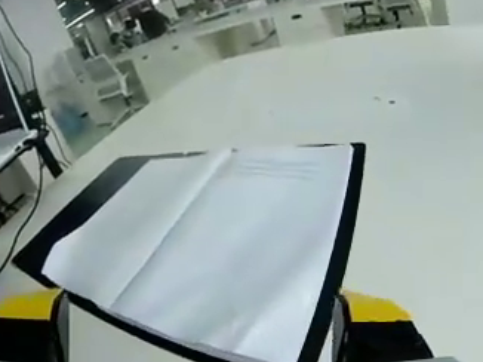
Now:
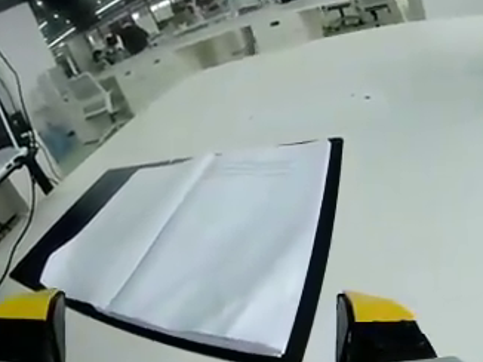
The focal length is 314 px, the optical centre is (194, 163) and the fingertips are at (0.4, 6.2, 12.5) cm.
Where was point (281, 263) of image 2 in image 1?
[297, 274]
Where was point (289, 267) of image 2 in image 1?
[305, 279]
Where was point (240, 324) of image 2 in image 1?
[250, 338]
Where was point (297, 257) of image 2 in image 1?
[314, 268]
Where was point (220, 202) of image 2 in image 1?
[235, 202]
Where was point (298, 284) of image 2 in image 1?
[313, 297]
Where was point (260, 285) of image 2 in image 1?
[273, 297]
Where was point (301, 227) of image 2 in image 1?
[320, 236]
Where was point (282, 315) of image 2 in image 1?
[295, 331]
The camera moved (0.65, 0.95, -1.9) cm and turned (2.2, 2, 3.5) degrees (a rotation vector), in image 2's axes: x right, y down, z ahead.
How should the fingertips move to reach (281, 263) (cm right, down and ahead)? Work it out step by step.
In image 1: (297, 274)
Lens distortion: too large to triangulate
Depth ≈ 25.9 cm
Right of the camera ≈ 7.6 cm
Down from the camera ≈ 8.8 cm
Offset = (right, down, depth) - fingertips = (7.6, 8.8, 25.9) - (0.4, 6.2, 12.5) = (7.2, 2.6, 13.4) cm
Between the fingers? no
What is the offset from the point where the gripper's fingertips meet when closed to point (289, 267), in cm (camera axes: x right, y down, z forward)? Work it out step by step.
In image 1: (305, 279)
Lens distortion: too large to triangulate
Depth ≈ 25.1 cm
Right of the camera ≈ 8.2 cm
Down from the camera ≈ 9.0 cm
Offset = (right, down, depth) - fingertips = (8.2, 9.0, 25.1) - (0.4, 6.2, 12.5) = (7.8, 2.8, 12.6) cm
Between the fingers? no
